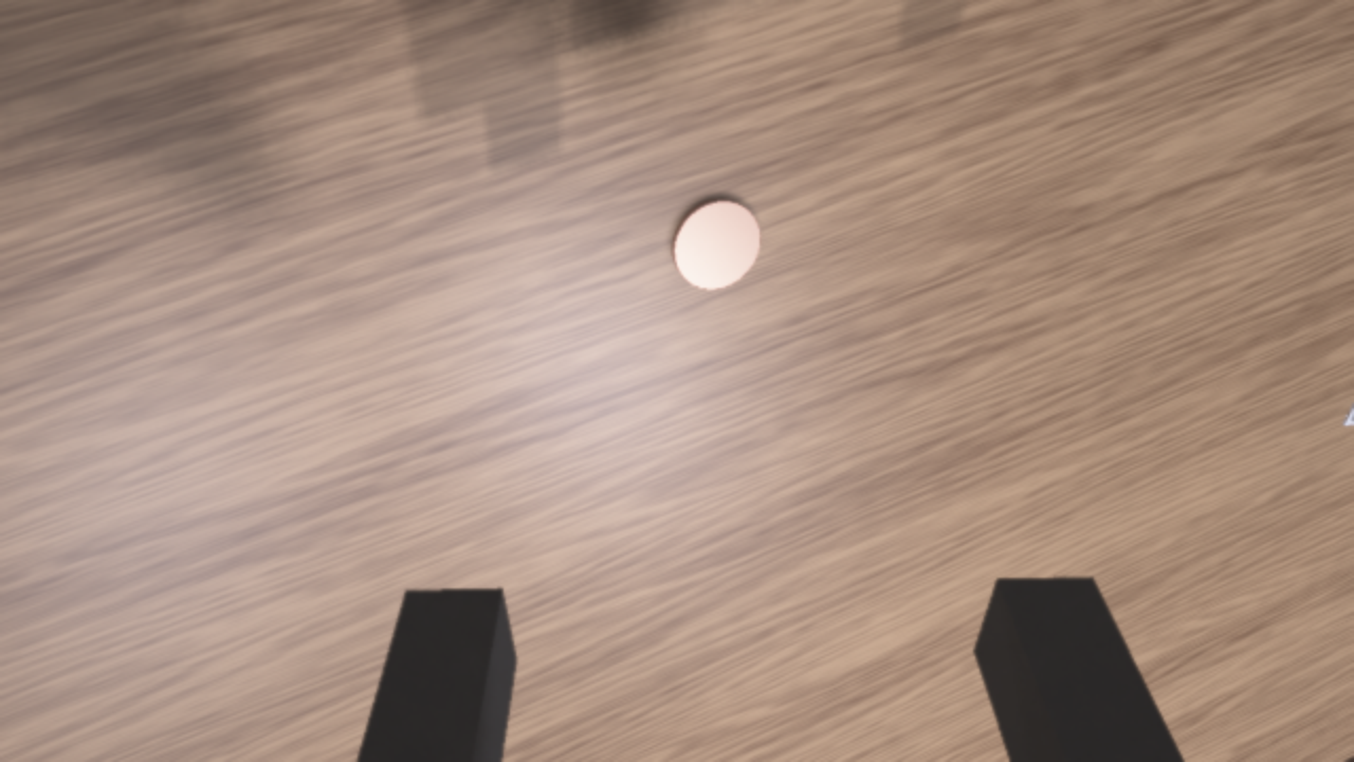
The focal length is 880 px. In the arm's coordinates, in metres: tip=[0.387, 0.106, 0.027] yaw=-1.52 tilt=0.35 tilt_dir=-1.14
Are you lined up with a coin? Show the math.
Coin: pixel (716, 244)
Where the gripper would land: (587, 340)
Error right in the image ≈ 0.030 m
Error up in the image ≈ 0.019 m
Image right, in the arm's axes = (cos(yaw), sin(yaw)) = (cos(-1.52), sin(-1.52)) = (0.051, -0.999)
Image up, in the arm's axes = (-sin(yaw), cos(yaw)) = (0.999, 0.051)
Move = error right × image right + error up × image up = 0.030 × (0.051, -0.999) + 0.019 × (0.999, 0.051) = (0.021, -0.029) m
New position = tip + move = (0.387, 0.106) + (0.021, -0.029) = (0.408, 0.077) m
Length of the move = √(0.021² + (-0.029)²) = 0.036 m
Lined up (within 0.02 m)? 0.036 ≥ 0.02, so no
